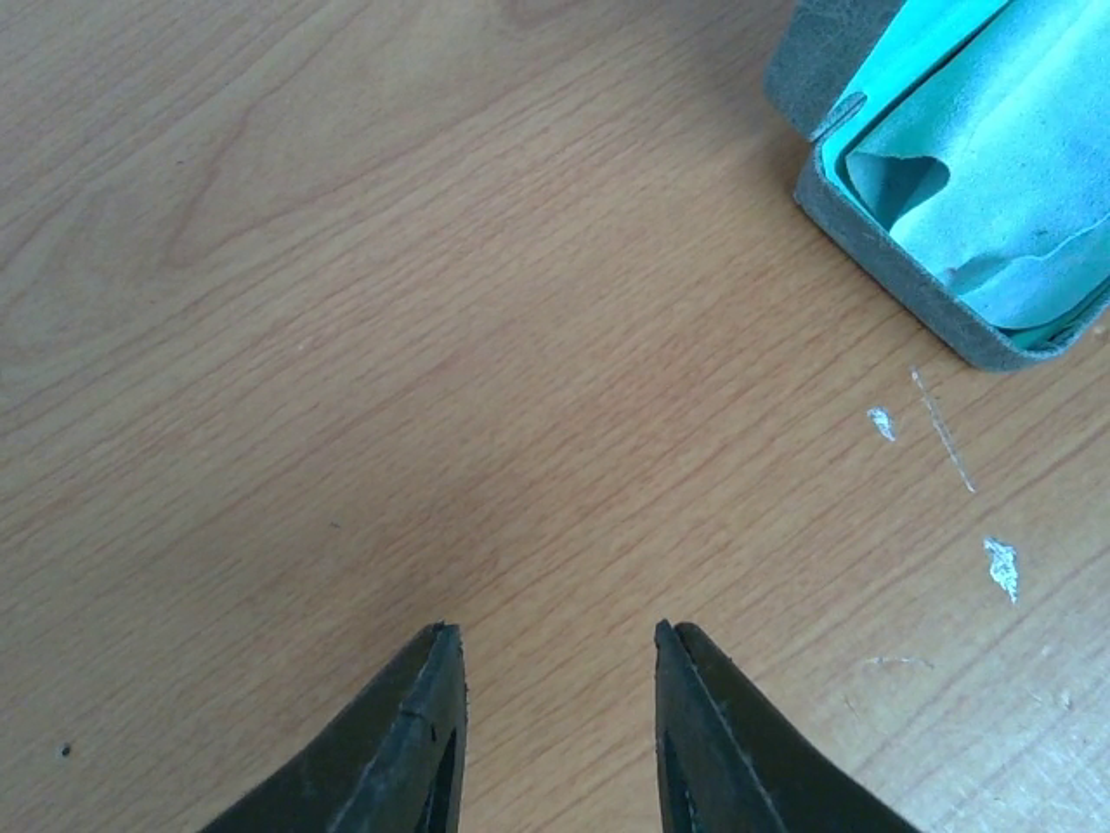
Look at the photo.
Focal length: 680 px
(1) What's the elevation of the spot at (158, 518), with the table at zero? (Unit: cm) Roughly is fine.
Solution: Measured up from the table, the spot at (158, 518) is at 0 centimeters.
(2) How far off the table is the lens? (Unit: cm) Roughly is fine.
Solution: The lens's height over the table is 15 centimeters.
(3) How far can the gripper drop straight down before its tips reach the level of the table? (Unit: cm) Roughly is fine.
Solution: The tool tip's height over the table is 5 centimeters.
